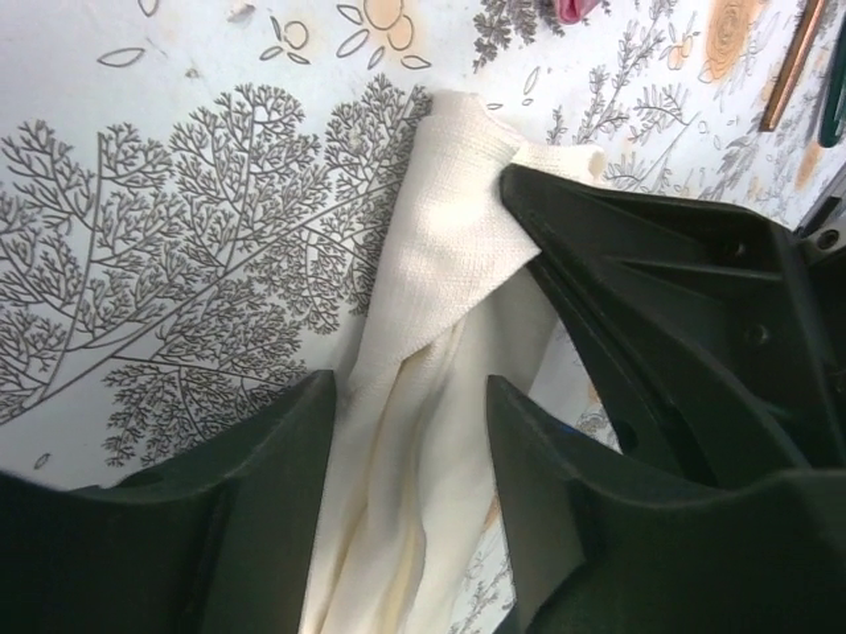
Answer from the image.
Input: What is the fingertip distance to the knife seen at (x=792, y=61)?
Output: 30.0 cm
Input: How far apart are the fingertips and the napkin seen at (x=443, y=278)?
Output: 3.3 cm
